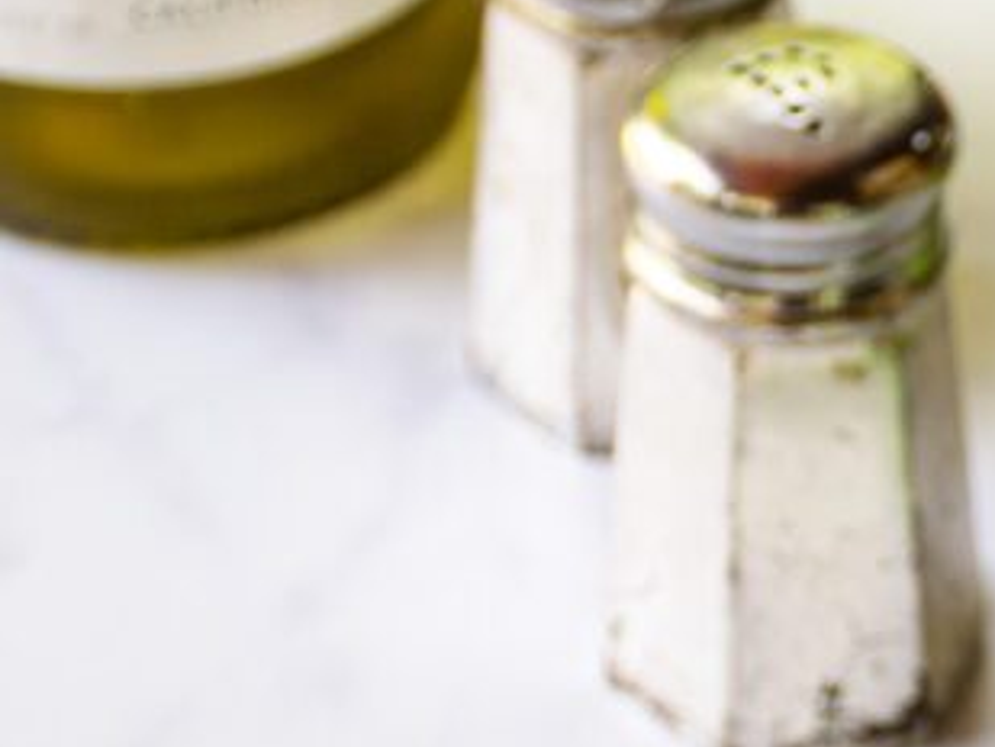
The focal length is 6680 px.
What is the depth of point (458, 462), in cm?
89.0
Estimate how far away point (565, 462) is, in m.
0.891
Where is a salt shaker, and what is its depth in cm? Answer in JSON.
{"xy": [793, 400], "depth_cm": 80.8}
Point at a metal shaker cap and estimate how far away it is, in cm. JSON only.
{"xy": [787, 175], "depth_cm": 78.9}
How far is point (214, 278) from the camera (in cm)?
91.8
